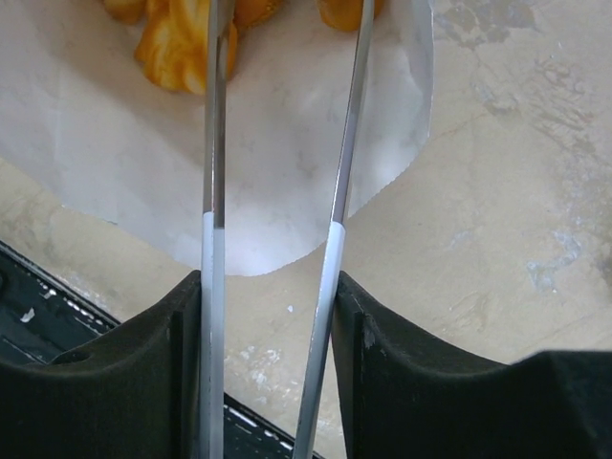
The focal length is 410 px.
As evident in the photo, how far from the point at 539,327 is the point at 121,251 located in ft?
1.27

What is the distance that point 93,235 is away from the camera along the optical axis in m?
0.36

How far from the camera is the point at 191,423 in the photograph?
11.0 cm

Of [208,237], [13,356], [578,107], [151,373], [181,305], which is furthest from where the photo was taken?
[578,107]

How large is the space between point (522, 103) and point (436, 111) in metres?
0.08

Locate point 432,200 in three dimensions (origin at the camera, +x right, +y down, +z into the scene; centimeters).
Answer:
(11.3, -2.6, 38.3)

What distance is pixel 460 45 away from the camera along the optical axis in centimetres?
38.6

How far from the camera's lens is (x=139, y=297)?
367 mm

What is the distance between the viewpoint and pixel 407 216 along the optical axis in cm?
38.1

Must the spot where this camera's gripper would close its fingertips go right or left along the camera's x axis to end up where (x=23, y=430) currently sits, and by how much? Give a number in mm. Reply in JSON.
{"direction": "left", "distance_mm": 17}

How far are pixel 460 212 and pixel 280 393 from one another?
231mm

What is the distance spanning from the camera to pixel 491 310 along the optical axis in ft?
1.26

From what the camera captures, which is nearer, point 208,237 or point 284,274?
point 208,237

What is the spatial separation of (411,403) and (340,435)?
35.2 cm

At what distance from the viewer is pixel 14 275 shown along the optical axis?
356 millimetres

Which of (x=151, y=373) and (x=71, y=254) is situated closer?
(x=151, y=373)

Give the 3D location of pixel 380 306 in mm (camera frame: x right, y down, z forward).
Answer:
(19, 20, 110)

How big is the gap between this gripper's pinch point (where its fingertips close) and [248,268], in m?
0.06

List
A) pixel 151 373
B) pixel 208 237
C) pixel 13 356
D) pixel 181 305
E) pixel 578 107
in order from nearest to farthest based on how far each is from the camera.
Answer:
pixel 151 373, pixel 181 305, pixel 208 237, pixel 13 356, pixel 578 107

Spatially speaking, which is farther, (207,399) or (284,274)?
(284,274)

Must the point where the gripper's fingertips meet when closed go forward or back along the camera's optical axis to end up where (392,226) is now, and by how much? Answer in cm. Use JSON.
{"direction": "forward", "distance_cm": 23.2}

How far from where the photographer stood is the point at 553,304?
387mm

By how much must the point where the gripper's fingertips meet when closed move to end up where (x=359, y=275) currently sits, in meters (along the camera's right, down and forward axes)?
(0.060, 0.024, 0.229)

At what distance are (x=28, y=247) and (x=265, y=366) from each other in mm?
246

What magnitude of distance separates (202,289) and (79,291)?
0.979ft

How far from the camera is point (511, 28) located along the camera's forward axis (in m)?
0.39

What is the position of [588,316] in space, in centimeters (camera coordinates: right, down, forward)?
(25.4, 7.8, 38.9)
